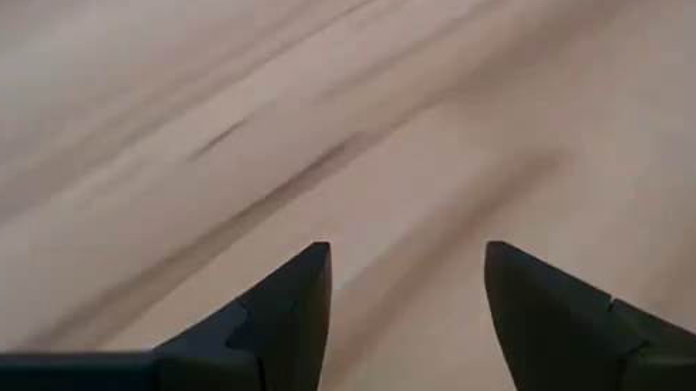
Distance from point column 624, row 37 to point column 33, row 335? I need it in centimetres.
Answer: The direct distance between point column 33, row 335 and point column 624, row 37 works out to 33.2cm.
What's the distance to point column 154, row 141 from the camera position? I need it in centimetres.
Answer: The distance between the camera and point column 154, row 141 comes out to 21.8cm.
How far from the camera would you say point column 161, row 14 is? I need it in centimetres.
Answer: From the viewpoint of this photo, point column 161, row 14 is 24.6cm away.
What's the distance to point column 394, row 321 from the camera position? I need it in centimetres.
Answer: Relative to the camera, point column 394, row 321 sits at a depth of 19.3cm.
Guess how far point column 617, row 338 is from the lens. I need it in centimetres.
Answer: The photo places point column 617, row 338 at a depth of 6.0cm.
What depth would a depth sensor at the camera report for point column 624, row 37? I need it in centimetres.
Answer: Seen from the camera, point column 624, row 37 lies at a depth of 26.0cm.
